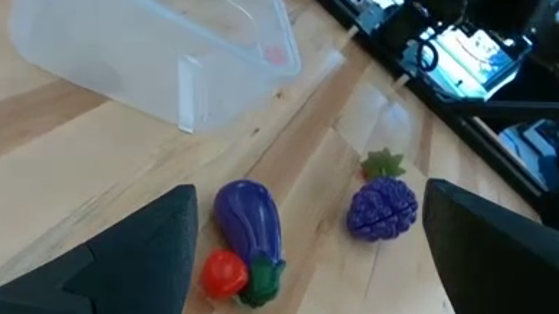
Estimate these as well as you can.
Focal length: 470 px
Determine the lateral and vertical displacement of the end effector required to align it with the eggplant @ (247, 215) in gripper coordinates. Left: 2.1 cm, down: 9.0 cm
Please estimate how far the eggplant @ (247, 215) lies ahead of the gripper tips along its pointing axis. 14.3 cm
